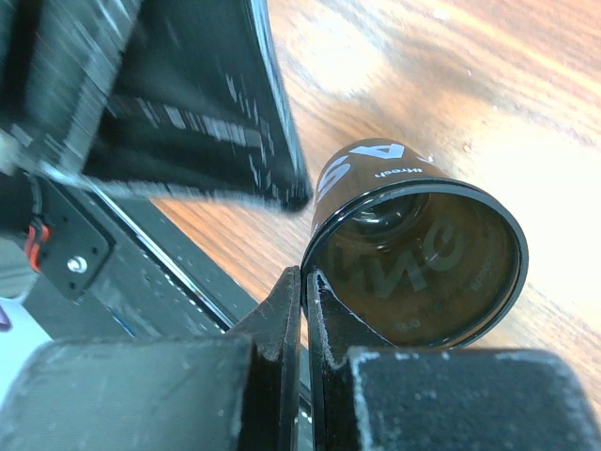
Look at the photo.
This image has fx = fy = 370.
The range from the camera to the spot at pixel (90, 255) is 31.0 cm.
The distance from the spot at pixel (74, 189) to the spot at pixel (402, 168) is 29.5 cm.
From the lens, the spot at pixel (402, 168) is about 14.5 cm away.
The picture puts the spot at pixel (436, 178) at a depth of 12.9 cm.
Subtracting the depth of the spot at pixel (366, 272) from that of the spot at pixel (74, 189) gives 13.7 cm.
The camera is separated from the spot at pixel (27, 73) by 7.4 cm.
